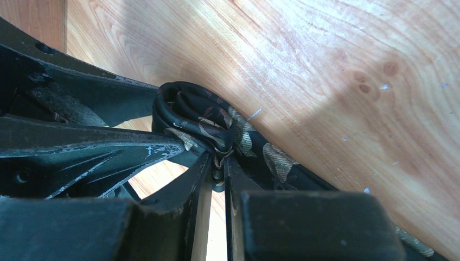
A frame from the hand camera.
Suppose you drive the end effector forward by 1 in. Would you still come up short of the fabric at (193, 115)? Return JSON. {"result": false}
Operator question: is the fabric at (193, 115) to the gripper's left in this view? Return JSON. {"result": true}
